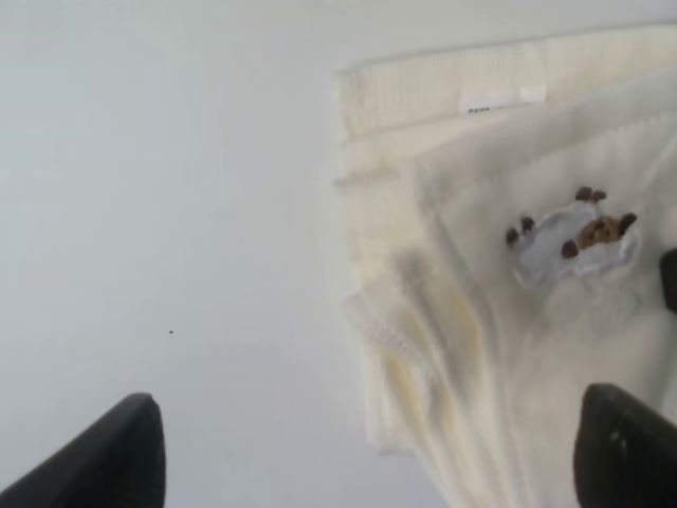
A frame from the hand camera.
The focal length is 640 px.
[request] Work out how far the surface at (538,204) is from the camera's viewpoint. Give it in centimeters.
[reply] about 22.3 centimetres
[request] Checking: how far is the surface at (84,187) from my camera right now in centimeters?
[reply] about 23.8 centimetres
[request] How far is the surface at (136,429) from where the picture was taken in centimeters?
[reply] about 10.7 centimetres
[request] Can you tell if the surface at (551,124) is closer to the camera than the surface at (407,457)?
[reply] yes
[request] What's the 3D distance the surface at (551,124) to the surface at (136,429) in centimeters?
[reply] about 16.8 centimetres
[request] Give me the direct distance from the surface at (407,457) to the surface at (117,237). Give it in centimeters.
[reply] about 14.0 centimetres
[request] What's the depth of the surface at (535,273) in this frame in centimeters?
[reply] about 22.6 centimetres
[request] Distance of the surface at (117,237) from the lens in centimeters?
[reply] about 24.2 centimetres
